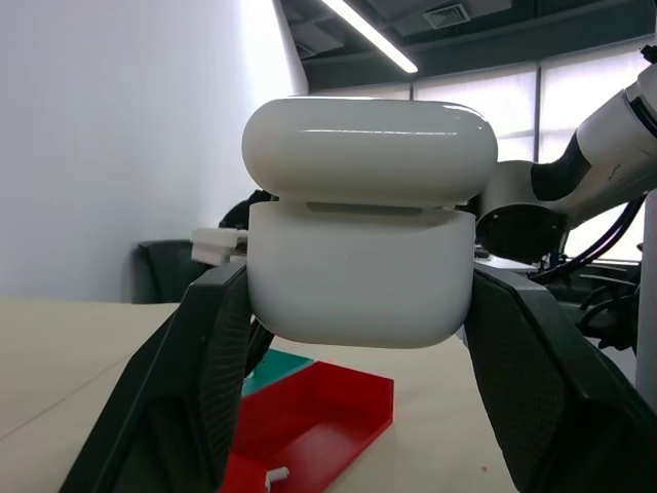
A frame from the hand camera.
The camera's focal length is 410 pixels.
[INFO] lens-to-spot at [595, 158] distance (m): 0.287
[INFO] the spot at [508, 288]–the spot at [205, 348] distance (m): 0.057
[INFO] case position in the image: [361, 241]
